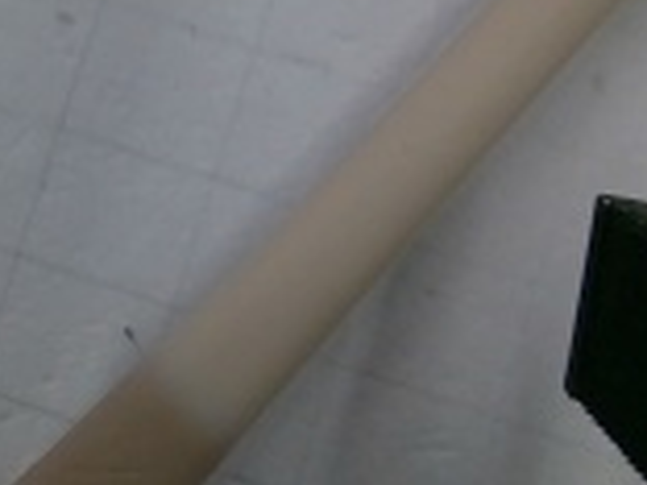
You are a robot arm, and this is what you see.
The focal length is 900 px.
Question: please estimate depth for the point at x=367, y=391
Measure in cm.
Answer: 13.5 centimetres

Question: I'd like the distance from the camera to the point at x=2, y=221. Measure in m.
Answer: 0.127 metres

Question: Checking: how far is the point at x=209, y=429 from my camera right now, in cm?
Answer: 13.0 centimetres

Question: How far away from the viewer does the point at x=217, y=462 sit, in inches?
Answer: 5.1 inches

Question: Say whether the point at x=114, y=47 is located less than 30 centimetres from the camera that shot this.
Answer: yep

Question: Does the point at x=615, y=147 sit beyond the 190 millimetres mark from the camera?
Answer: nope

